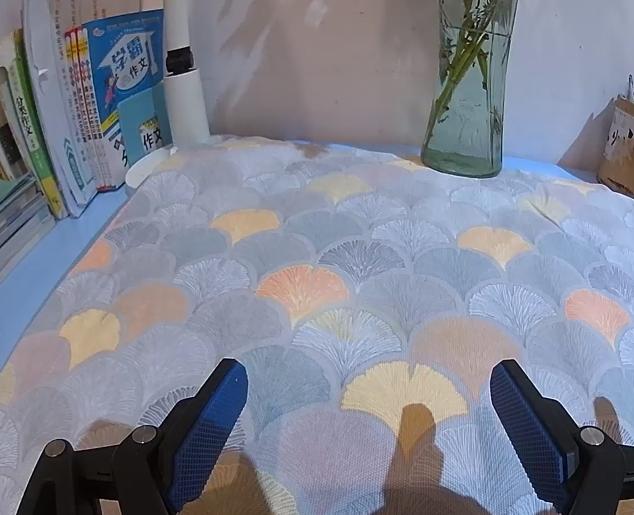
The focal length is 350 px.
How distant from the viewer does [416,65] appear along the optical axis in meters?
0.363

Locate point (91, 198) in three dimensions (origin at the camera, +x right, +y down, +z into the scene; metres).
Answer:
(-0.287, -0.074, 0.369)

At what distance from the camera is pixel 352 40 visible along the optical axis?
0.362 metres

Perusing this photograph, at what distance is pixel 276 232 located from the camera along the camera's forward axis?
0.265 m

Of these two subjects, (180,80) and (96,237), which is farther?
(180,80)

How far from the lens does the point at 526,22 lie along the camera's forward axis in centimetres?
28.9

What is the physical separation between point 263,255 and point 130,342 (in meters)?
0.108

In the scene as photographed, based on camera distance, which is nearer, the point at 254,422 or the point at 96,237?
the point at 254,422

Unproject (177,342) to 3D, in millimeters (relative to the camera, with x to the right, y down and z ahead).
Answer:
(-81, 47, 185)

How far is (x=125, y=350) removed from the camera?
0.591 feet

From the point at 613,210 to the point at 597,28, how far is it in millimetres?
243

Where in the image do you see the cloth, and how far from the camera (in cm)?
[370, 252], 23.8 cm

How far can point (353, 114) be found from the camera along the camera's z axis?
0.420m

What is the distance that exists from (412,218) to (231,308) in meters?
0.156

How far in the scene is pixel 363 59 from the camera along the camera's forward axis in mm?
374

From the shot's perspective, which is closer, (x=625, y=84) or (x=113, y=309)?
(x=113, y=309)

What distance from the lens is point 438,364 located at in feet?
0.536

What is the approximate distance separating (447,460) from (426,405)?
0.096 feet
